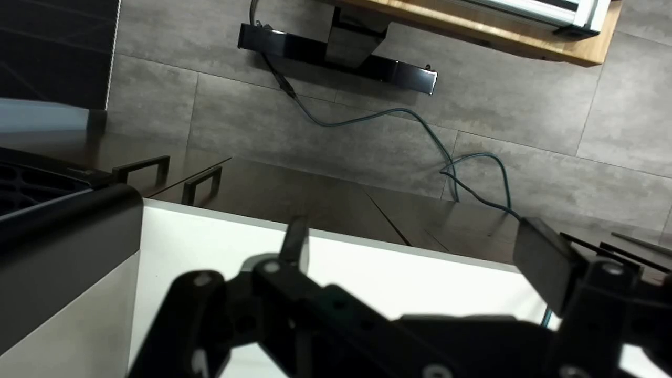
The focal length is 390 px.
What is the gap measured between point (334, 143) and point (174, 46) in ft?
1.903

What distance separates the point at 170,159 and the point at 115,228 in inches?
17.75

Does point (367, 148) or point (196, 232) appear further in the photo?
point (367, 148)

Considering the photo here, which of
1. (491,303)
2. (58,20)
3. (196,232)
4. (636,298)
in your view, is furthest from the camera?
(58,20)

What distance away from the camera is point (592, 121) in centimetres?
135.0

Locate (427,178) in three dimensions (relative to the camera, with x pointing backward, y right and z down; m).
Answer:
(-1.335, 0.306, -0.043)

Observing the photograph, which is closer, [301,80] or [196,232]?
[196,232]

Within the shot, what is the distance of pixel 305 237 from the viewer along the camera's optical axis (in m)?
0.141

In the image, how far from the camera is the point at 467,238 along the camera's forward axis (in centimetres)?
71.2

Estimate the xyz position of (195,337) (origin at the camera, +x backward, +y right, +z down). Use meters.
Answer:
(-0.086, -0.032, 0.033)

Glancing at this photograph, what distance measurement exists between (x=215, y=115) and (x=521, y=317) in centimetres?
104.6

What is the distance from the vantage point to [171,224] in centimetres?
47.3

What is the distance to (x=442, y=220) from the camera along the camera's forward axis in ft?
2.802

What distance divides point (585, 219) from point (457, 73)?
73.0 cm

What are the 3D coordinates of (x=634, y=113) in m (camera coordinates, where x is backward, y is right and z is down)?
(-1.357, 1.042, -0.274)

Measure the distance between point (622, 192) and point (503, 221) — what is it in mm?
686

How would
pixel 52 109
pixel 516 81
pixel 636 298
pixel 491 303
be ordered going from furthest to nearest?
pixel 516 81, pixel 52 109, pixel 491 303, pixel 636 298

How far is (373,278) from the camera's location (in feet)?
1.697

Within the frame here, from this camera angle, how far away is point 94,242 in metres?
0.363

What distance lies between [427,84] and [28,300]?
1101 millimetres

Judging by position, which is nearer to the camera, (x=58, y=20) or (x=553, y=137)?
(x=58, y=20)

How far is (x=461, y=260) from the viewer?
21.10 inches

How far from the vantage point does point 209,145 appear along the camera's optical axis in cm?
125.6
